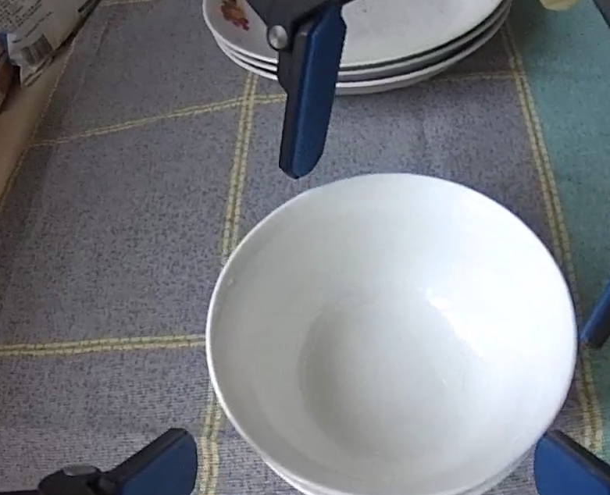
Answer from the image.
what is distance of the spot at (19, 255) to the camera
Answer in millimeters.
325 mm
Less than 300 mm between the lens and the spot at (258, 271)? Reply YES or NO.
YES
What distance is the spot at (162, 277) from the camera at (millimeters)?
291 mm
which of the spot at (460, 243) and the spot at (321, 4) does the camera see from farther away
The spot at (460, 243)
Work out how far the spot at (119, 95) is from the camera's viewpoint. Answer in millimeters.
377 mm
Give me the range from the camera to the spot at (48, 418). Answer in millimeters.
264 mm
